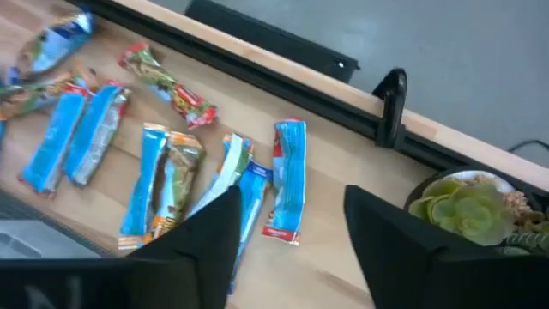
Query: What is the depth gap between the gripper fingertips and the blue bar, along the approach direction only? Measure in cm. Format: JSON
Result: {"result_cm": 14.8}
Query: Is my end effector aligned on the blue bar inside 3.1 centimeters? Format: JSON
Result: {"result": false}
